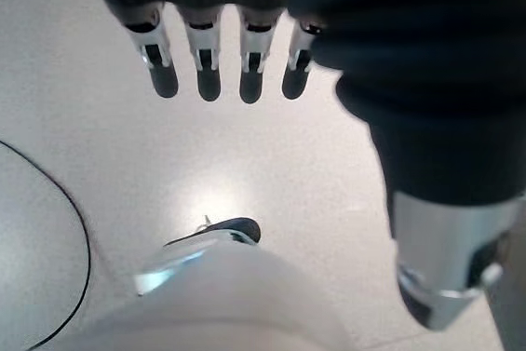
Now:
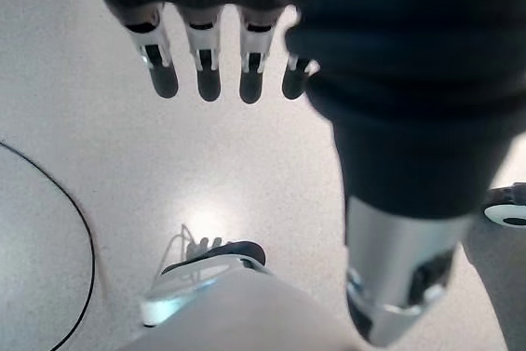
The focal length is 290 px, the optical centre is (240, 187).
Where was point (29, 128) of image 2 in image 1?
[18, 120]
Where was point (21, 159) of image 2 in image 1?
[12, 151]
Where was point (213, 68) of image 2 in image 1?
on the gripper
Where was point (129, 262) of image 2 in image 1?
[118, 244]
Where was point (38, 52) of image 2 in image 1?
[24, 47]
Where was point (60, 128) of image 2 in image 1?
[48, 120]
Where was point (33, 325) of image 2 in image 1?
[30, 305]
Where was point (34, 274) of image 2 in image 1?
[29, 258]
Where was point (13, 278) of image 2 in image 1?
[9, 263]
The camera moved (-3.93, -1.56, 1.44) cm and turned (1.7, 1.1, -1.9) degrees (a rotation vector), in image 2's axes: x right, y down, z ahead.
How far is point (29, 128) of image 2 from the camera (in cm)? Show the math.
Same point in image 1: (18, 120)
Lens distortion: small
Corrected for the turn = (18, 120) rotated by (-1.7, -1.1, 1.9) degrees = (13, 121)
Shift in x = 13 - 29 = -16 px
Pixels from centre = 13 - 240 = -227 px
Depth = (focal length · move right - pixels from centre · move ahead) / shift = (290 · (-3.93) - (-227) · 1.44) / (-16) = (-1139.7 - (-326.88)) / (-16) = -812.82 / (-16) = 50.8 cm
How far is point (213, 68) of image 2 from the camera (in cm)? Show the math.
Same point in image 1: it moves with the camera, so can't triangulate
Depth by eye ≈ 13.9 cm
